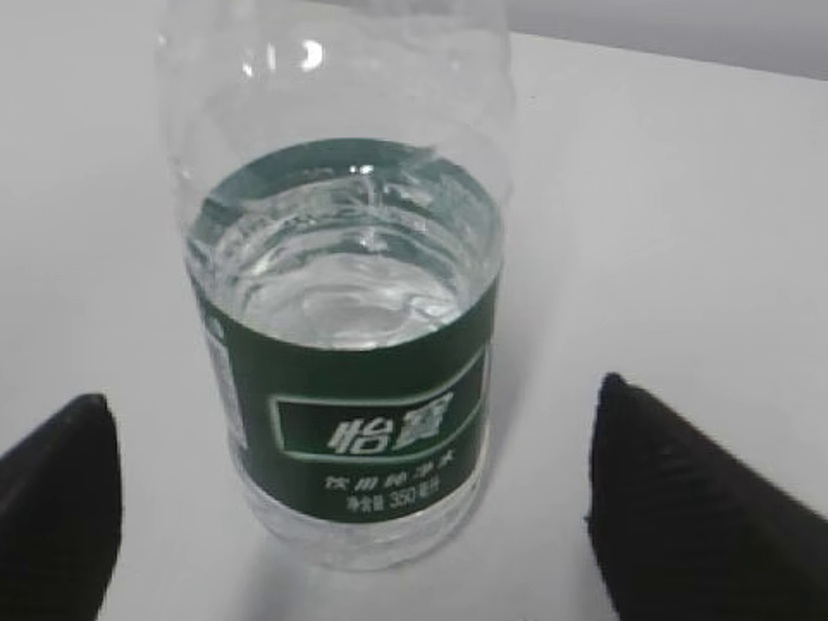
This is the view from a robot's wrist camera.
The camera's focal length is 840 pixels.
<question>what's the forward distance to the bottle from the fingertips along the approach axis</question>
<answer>26.7 centimetres</answer>
